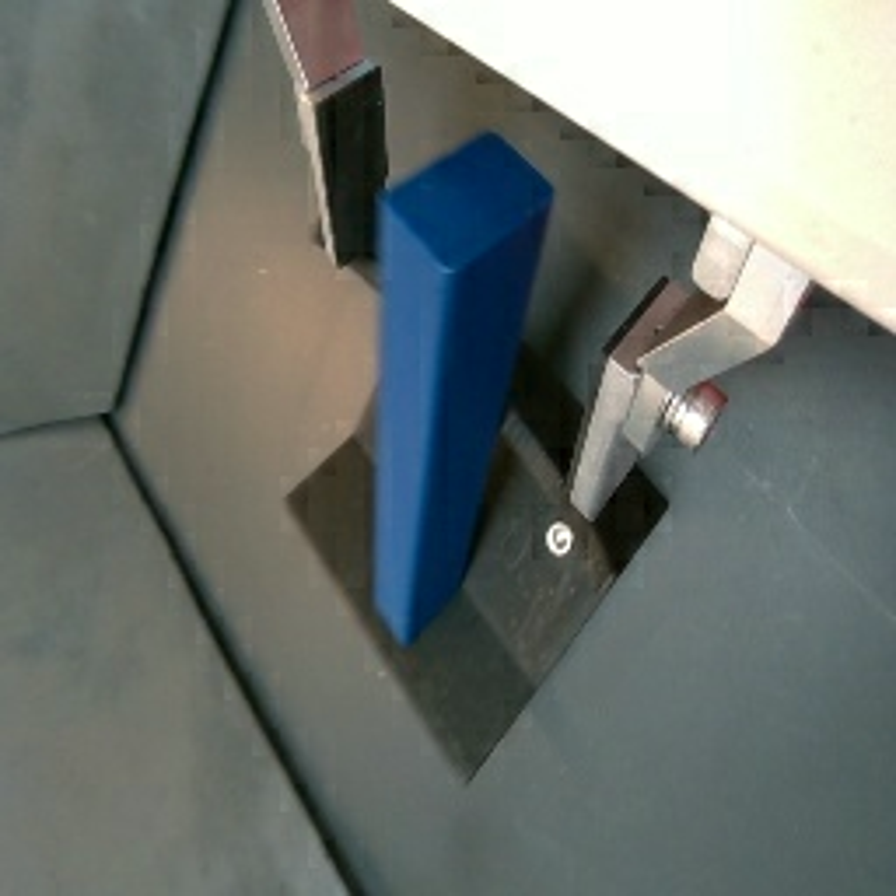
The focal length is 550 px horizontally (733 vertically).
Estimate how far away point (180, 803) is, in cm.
30.1
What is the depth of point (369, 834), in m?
0.289
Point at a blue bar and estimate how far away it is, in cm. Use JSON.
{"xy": [463, 239], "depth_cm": 10.3}
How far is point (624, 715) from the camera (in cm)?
21.0
